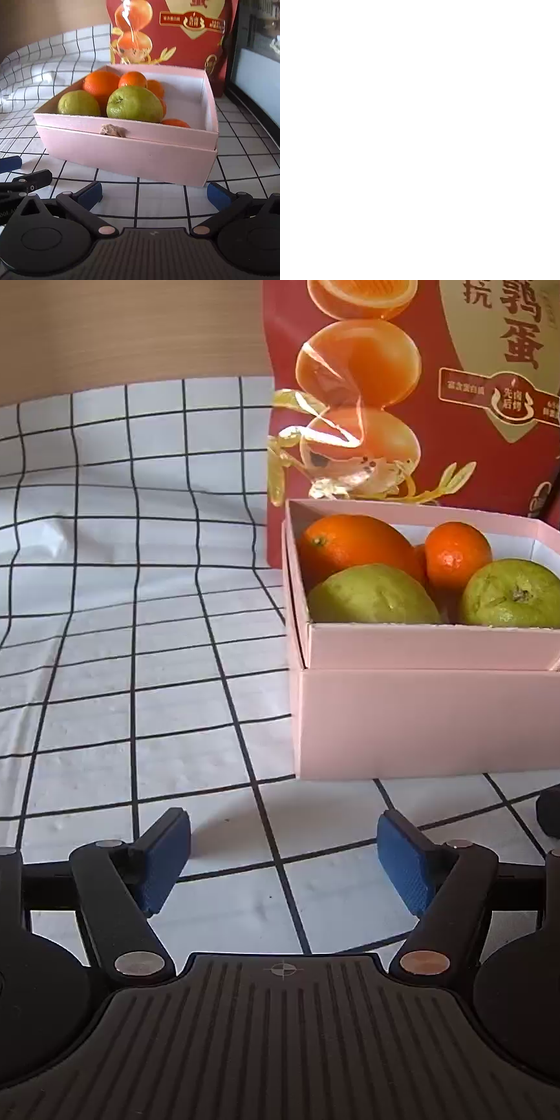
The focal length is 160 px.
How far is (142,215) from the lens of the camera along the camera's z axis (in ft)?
0.454

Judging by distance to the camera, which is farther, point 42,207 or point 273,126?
point 273,126

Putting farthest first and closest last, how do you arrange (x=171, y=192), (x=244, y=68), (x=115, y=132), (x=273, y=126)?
(x=244, y=68) → (x=273, y=126) → (x=171, y=192) → (x=115, y=132)

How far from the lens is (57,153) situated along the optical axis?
18.4 cm

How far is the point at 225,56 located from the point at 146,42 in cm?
17.3

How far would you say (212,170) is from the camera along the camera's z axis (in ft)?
0.543

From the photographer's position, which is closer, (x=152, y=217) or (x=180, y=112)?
(x=152, y=217)

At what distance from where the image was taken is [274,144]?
180mm

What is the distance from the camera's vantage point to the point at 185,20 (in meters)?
0.237

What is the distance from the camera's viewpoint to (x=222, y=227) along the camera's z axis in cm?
5.3

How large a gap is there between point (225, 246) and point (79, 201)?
0.084m

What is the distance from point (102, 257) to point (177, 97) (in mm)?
283

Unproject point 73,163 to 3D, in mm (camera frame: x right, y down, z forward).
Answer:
(-84, 29, 190)

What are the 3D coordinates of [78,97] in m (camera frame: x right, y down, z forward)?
(-0.075, -0.051, 0.180)

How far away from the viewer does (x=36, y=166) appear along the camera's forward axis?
7.70 inches

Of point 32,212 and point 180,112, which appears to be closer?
point 32,212

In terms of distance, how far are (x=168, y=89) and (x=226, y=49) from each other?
166 mm

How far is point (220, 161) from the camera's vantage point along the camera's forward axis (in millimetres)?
173

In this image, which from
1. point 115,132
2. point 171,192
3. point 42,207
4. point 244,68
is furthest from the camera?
point 244,68

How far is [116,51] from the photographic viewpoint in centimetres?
32.7

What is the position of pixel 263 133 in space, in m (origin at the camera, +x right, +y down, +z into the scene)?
(0.193, -0.012, 0.198)

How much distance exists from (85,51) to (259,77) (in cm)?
42.8

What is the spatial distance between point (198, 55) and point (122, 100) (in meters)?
0.218
